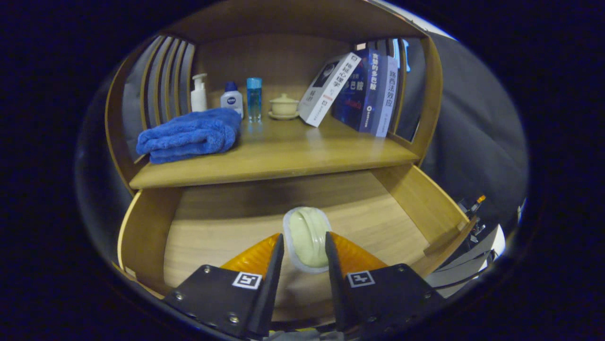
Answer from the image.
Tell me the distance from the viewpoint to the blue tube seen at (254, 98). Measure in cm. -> 34.0 cm.
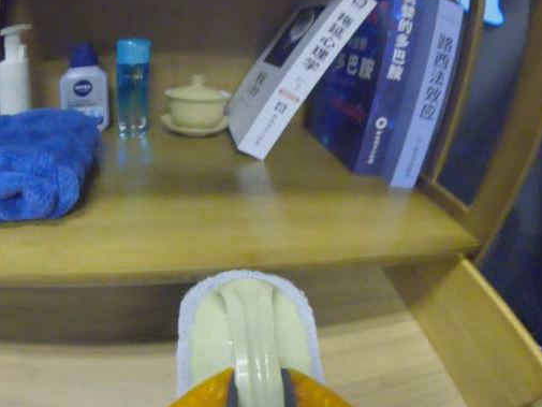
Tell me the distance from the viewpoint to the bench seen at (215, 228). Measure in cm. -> 25.4 cm.
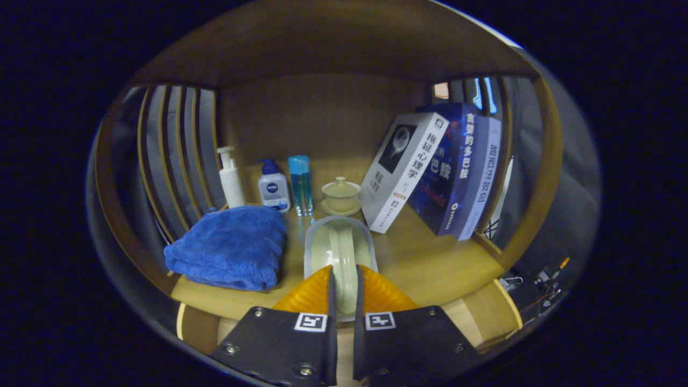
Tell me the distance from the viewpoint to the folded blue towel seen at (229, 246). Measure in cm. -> 18.1 cm.
